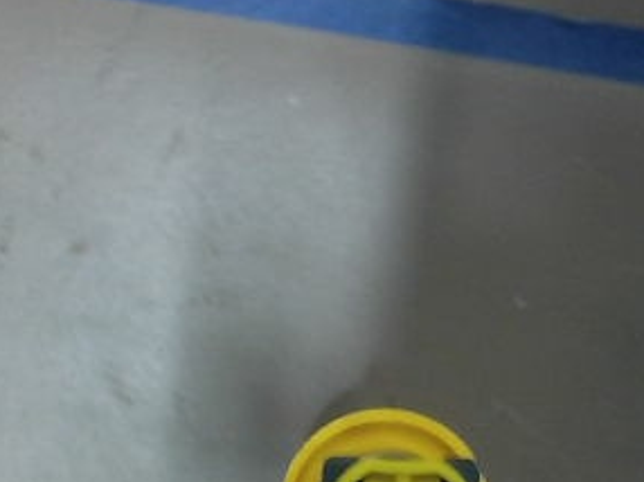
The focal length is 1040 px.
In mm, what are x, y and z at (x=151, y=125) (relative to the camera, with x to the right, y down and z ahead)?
(-33, -22, 207)

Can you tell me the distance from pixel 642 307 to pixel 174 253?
0.310ft

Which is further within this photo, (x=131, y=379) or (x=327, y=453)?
(x=131, y=379)

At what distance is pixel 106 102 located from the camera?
0.678 ft

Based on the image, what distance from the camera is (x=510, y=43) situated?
0.671 feet

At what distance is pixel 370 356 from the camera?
0.693 ft

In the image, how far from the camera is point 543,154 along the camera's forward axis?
0.677 feet

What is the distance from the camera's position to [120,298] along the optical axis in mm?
211

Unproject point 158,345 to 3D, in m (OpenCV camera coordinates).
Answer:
(-0.033, 0.021, 0.212)

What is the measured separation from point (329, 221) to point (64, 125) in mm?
55

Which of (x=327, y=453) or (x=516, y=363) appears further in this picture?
(x=516, y=363)

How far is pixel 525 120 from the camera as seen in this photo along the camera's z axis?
20.6 centimetres

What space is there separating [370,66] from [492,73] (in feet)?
0.077

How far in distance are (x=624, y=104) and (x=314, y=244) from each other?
0.066m

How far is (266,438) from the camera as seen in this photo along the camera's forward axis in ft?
0.700

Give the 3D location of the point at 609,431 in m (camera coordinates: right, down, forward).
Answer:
(0.059, 0.039, 0.212)

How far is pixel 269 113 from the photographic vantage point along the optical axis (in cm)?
20.6

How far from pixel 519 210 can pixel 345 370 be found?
0.047m

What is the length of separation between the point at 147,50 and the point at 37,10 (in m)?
0.022

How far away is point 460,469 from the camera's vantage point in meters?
0.175

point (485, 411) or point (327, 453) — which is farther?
point (485, 411)
